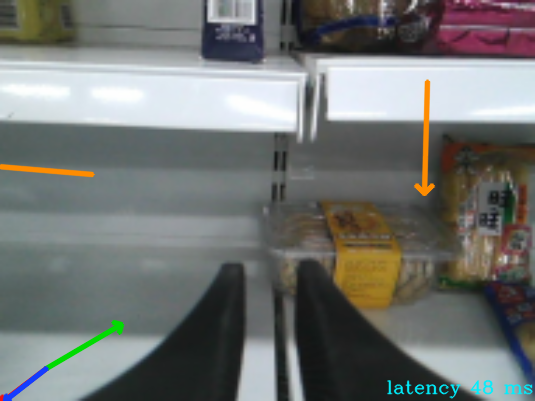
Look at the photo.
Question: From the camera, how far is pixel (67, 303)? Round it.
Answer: 21 in or so.

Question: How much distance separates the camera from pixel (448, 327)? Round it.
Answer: It's roughly 20 in from the lens.

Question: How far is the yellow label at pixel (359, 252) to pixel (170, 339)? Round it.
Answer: I get 17 in.

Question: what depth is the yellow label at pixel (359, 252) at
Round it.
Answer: About 19 in from the camera.

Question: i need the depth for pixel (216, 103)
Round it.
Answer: It's 9 in away.

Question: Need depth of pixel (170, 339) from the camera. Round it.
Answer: 3 in, roughly.

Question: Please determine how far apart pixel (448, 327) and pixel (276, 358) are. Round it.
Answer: It's about 8 in.

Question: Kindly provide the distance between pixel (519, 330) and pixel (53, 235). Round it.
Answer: It comes to 25 in.

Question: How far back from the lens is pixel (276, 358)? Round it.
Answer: 18 in, roughly.

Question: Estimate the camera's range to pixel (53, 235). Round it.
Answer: Its depth is about 26 in.

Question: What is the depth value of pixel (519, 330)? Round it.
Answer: It's 18 in away.

